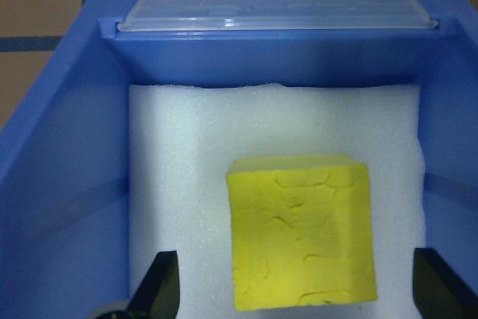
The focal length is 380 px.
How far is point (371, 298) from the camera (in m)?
0.159
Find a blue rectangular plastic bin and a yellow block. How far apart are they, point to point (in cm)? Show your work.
Blue rectangular plastic bin: pixel (63, 145), depth ≈ 15.5 cm
Yellow block: pixel (302, 236), depth ≈ 16.1 cm
Difference in the image plane ≈ 10.5 cm
Depth difference = 16.1 − 15.5 = 0.6 cm
Total distance = √(difference in the image plane² + depth difference²) = √(10.5² + 0.6²) = 10.5 cm
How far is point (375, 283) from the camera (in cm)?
16.0
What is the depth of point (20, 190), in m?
0.129
